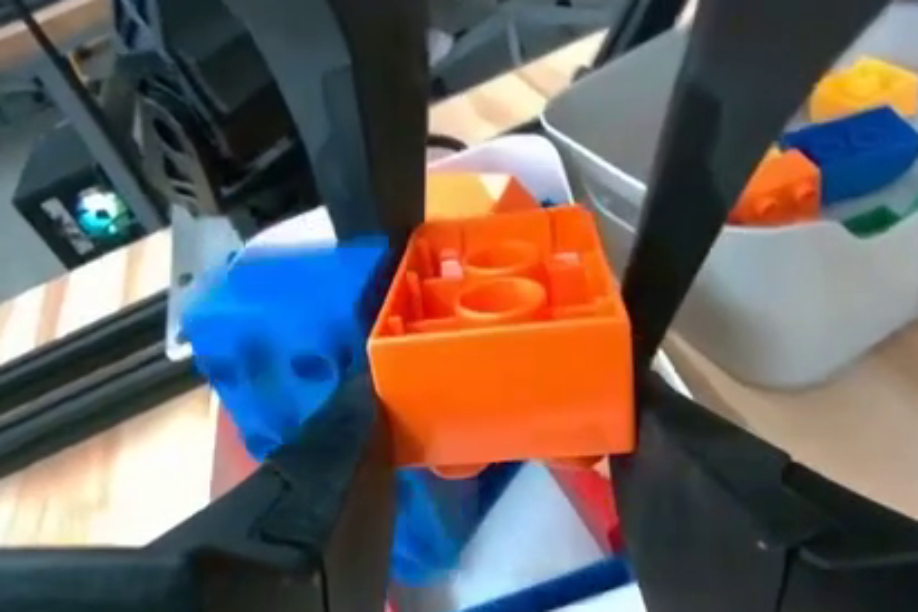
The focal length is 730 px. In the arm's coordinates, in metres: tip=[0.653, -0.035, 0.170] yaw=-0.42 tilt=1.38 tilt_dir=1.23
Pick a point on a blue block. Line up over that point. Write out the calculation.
Blue block: pixel (278, 329)
Where the gripper would land: (498, 408)
Offset right in the picture ≈ -0.027 m
Offset up in the picture ≈ 0.007 m
Picture right, in the arm's axes = (cos(yaw), sin(yaw)) = (cos(-0.42), sin(-0.42)) = (0.913, -0.408)
Picture up, in the arm's axes = (-sin(yaw), cos(yaw)) = (0.408, 0.913)
Move = offset right * picture right + offset up * picture up = -0.027 * (0.913, -0.408) + 0.007 * (0.408, 0.913) = (-0.022, 0.017) m
Target = tip + move = (0.653, -0.035) + (-0.022, 0.017) = (0.631, -0.018) m
Distance to move = sqrt((-0.022)^2 + 0.017^2) = 0.028 m
Lined up before the move (within 0.02 m)? 0.028 >= 0.02, so no
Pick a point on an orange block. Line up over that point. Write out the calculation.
Orange block: pixel (505, 329)
Where the gripper would land: (498, 408)
Offset right in the picture ≈ 0.007 m
Offset up in the picture ≈ -0.011 m (measured parallel to the ground, though from here the point appears above the landing spot)
Picture right, in the arm's axes = (cos(yaw), sin(yaw)) = (cos(-0.42), sin(-0.42)) = (0.913, -0.408)
Picture up, in the arm's axes = (-sin(yaw), cos(yaw)) = (0.408, 0.913)
Move = offset right * picture right + offset up * picture up = 0.007 * (0.913, -0.408) + (-0.011) * (0.408, 0.913) = (0.002, -0.013) m
Target = tip + move = (0.653, -0.035) + (0.002, -0.013) = (0.655, -0.048) m
Distance to move = sqrt(0.002^2 + (-0.013)^2) = 0.013 m
Lined up before the move (within 0.02 m)? 0.013 < 0.02, so yes
